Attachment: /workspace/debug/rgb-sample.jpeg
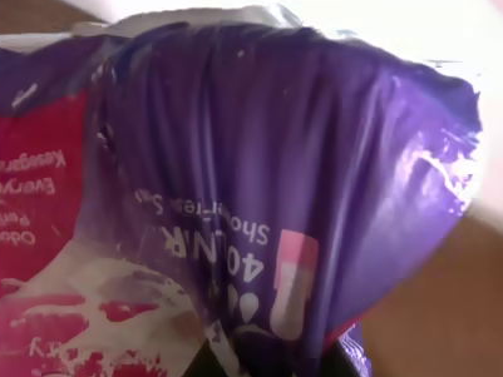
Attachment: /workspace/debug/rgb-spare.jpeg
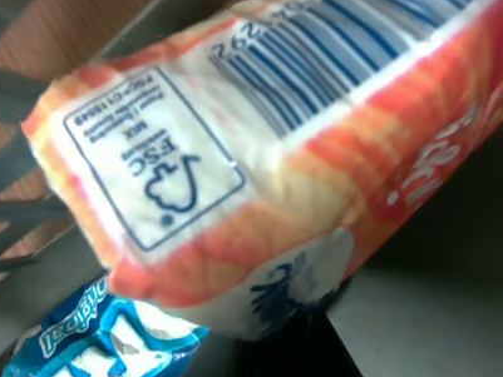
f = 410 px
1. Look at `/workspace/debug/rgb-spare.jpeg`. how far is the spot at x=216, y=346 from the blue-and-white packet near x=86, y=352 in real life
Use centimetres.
It's about 5.1 centimetres.
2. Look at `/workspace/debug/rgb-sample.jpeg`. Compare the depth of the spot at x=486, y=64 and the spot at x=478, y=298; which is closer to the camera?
The spot at x=486, y=64 is the nearer one.
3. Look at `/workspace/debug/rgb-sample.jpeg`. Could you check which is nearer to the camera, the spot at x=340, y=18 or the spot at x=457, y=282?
Going with the spot at x=340, y=18.
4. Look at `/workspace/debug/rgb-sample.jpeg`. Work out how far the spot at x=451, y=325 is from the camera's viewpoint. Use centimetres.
It's roughly 78.8 centimetres from the lens.
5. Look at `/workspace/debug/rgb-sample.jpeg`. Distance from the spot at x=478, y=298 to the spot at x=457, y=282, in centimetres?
approx 7.8 centimetres
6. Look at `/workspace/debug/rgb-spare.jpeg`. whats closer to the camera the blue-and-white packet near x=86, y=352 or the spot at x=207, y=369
I'd say the spot at x=207, y=369.
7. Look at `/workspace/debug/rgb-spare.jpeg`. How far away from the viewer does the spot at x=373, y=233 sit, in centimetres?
About 6.6 centimetres.
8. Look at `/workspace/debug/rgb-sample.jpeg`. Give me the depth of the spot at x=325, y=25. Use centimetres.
The spot at x=325, y=25 sits about 54.9 centimetres away.
